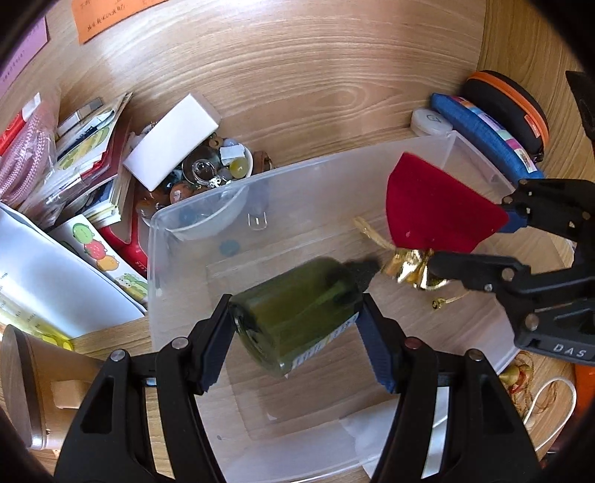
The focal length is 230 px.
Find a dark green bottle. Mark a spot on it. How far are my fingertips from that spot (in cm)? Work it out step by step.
Where the fingertips would meet: pixel (297, 299), depth: about 13.1 cm
Dark green bottle: pixel (290, 315), depth: about 8.0 cm
Forward = object depth - fingertip depth = 8.0 - 13.1 = -5.1 cm
Right of the fingertips: about -0.2 cm
Down from the fingertips: about -0.7 cm
Total distance = sqrt(forward^2 + right^2 + down^2) = sqrt((-5.1)^2 + (-0.2)^2 + (-0.7)^2) = 5.2 cm
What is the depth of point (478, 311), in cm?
14.3
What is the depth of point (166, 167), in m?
0.14
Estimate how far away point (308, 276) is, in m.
0.10
